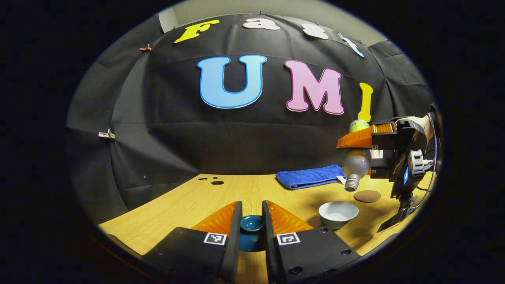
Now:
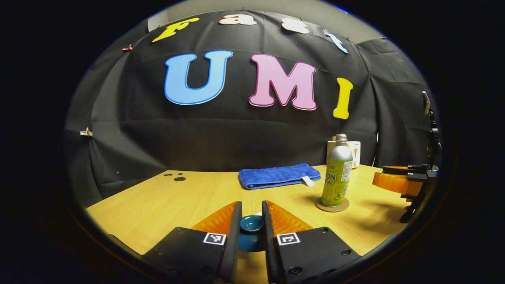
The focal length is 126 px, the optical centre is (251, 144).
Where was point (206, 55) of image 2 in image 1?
[240, 59]
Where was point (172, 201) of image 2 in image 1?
[221, 205]
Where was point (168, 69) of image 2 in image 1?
[201, 71]
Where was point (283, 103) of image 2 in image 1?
[316, 108]
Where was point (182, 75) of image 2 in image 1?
[218, 78]
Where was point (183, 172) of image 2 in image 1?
[217, 175]
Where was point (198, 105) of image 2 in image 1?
[237, 109]
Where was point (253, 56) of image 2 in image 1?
[286, 63]
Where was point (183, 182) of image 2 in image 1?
[222, 186]
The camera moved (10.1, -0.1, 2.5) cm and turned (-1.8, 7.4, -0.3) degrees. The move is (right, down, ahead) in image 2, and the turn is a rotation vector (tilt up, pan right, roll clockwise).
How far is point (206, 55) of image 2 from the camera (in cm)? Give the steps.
In image 1: (240, 59)
Lens distortion: too large to triangulate
Depth by eye: about 42.3 cm
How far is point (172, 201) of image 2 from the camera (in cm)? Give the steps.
In image 1: (221, 205)
Lens distortion: too large to triangulate
Depth by eye: about 27.2 cm
